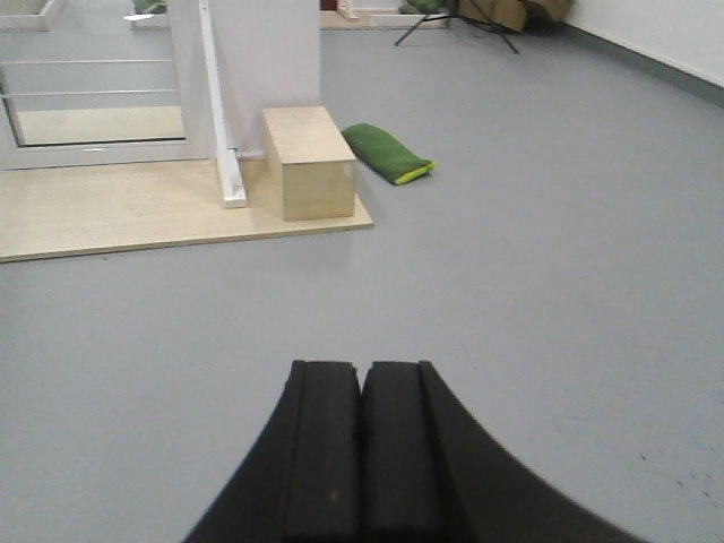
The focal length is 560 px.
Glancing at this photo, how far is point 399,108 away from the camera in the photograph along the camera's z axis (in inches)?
112.87

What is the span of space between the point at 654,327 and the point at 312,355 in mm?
930

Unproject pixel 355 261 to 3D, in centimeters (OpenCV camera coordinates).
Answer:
(-0.9, 2.7, 169.3)

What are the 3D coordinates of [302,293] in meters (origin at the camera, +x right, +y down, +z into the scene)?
(-0.156, 0.113, 1.556)

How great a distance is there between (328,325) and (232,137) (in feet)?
3.423

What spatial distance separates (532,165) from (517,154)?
109mm

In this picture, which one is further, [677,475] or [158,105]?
[158,105]

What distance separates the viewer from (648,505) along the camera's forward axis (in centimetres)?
106.7

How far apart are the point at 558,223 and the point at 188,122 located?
1391 millimetres

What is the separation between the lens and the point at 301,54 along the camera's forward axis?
81.77 inches

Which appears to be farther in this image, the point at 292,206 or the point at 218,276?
the point at 292,206

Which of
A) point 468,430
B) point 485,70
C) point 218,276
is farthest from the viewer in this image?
point 485,70

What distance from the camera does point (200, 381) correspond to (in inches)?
50.01

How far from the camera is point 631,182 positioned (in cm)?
224.2

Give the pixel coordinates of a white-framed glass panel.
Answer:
(92,79)

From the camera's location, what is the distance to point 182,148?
7.047 ft

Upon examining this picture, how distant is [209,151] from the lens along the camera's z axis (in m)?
2.179

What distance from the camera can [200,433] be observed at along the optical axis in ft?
3.788
